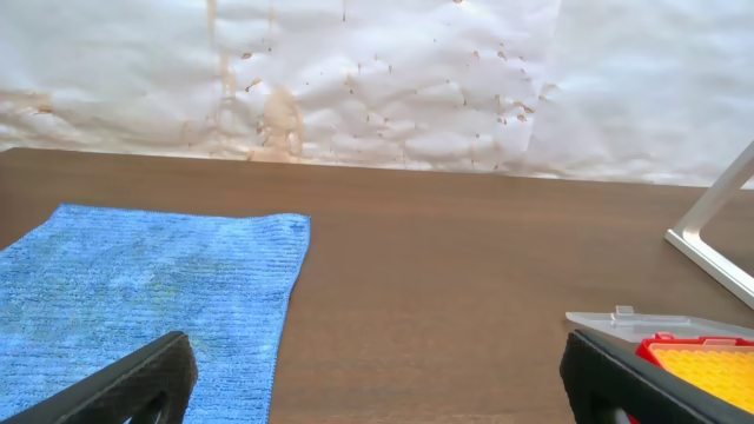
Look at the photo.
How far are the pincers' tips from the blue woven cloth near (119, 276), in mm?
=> The fingertips are 348 mm from the blue woven cloth near (119, 276).
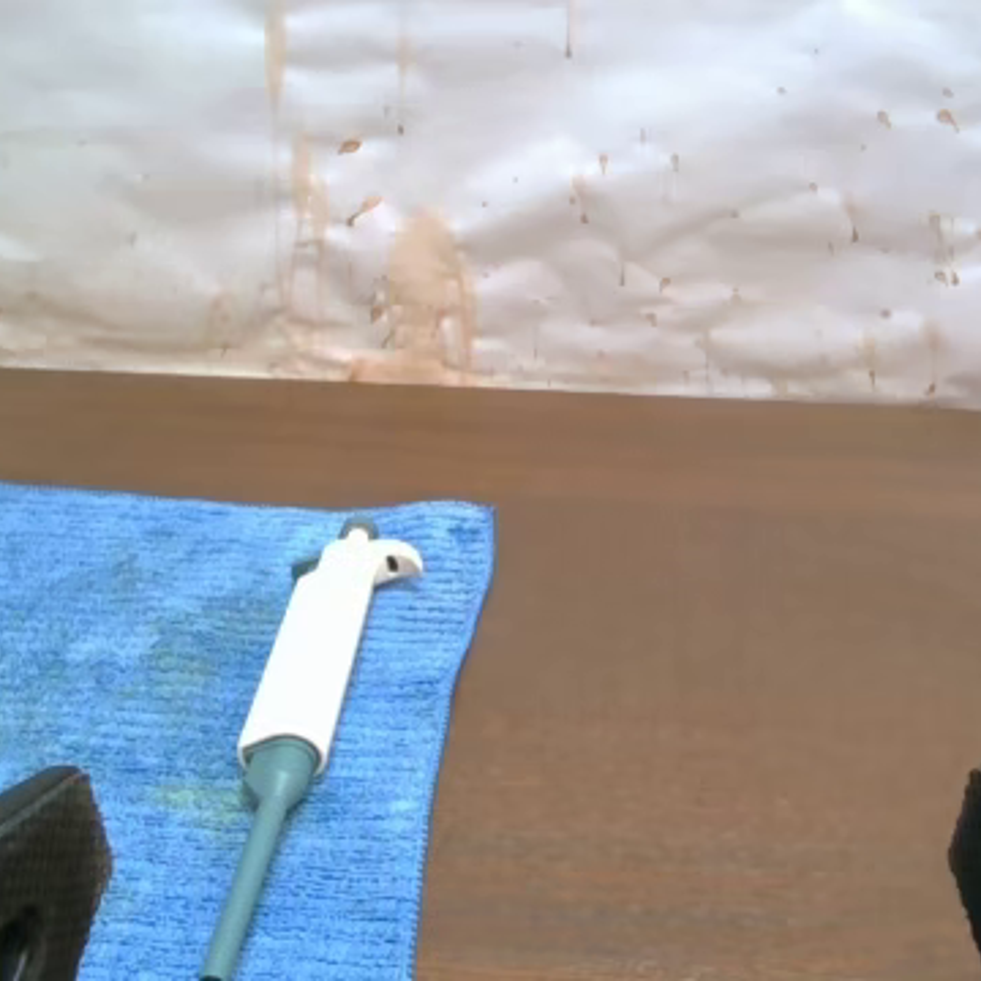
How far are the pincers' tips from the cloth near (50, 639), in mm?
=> The fingertips are 342 mm from the cloth near (50, 639).
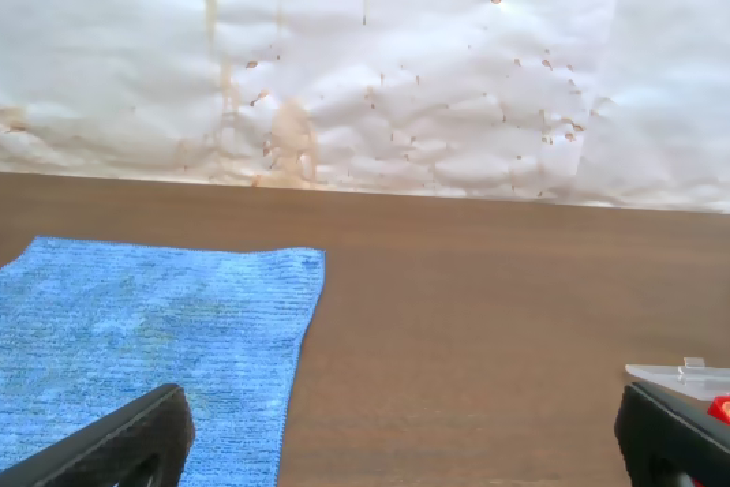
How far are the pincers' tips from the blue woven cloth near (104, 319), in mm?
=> The fingertips are 348 mm from the blue woven cloth near (104, 319).
